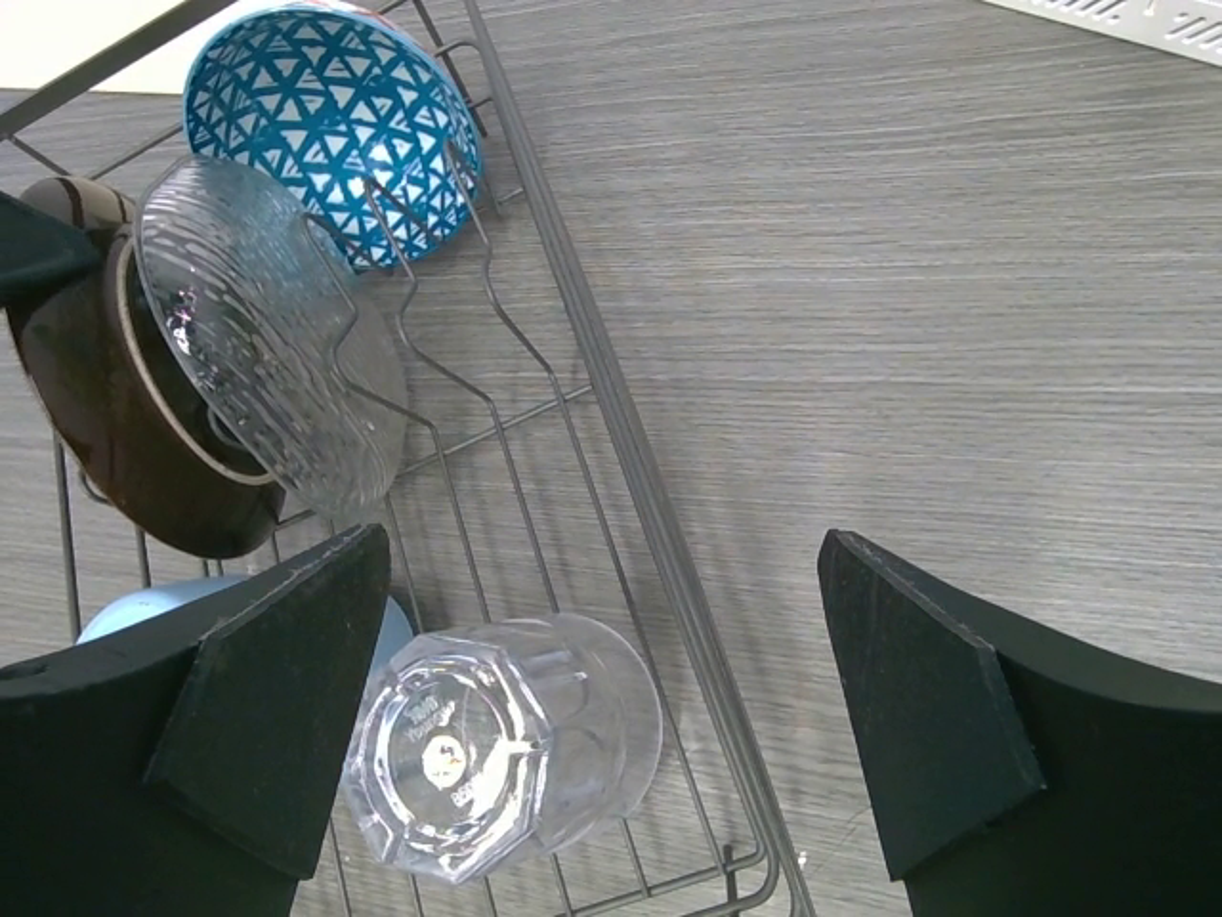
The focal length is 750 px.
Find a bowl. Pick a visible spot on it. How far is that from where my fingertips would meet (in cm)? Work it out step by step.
Where the fingertips would meet: pixel (599, 548), depth ≈ 14.9 cm
Bowl: pixel (252, 291), depth ≈ 25.8 cm
Forward = object depth - fingertip depth = 25.8 - 14.9 = 10.9 cm
Right of the fingertips ≈ -12.3 cm
Down from the fingertips ≈ -7.6 cm
Straight-line distance = sqrt(forward^2 + right^2 + down^2) = sqrt(10.9^2 + (-12.3)^2 + (-7.6)^2) = 18.1 cm
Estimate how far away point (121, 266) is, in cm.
23.9
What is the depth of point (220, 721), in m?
0.09
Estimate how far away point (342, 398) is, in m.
0.28
